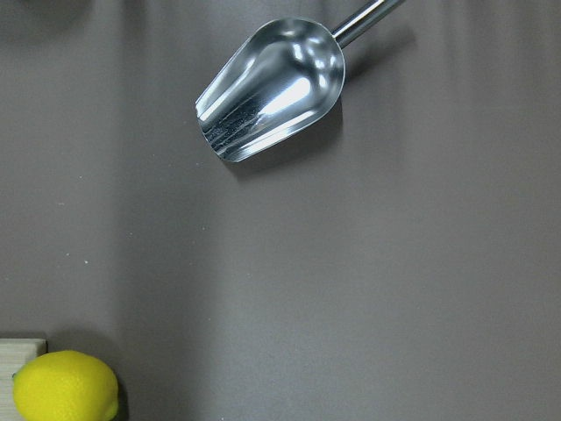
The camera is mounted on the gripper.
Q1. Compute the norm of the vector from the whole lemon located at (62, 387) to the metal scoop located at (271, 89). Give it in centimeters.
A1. 30.9 cm

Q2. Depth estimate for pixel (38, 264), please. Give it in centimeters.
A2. 39.2 cm

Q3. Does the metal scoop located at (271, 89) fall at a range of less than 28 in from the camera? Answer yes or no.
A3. yes

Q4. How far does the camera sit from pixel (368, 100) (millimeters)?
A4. 390 mm

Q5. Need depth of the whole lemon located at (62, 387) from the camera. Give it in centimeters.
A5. 33.5 cm

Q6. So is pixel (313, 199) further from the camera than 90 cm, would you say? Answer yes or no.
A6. no

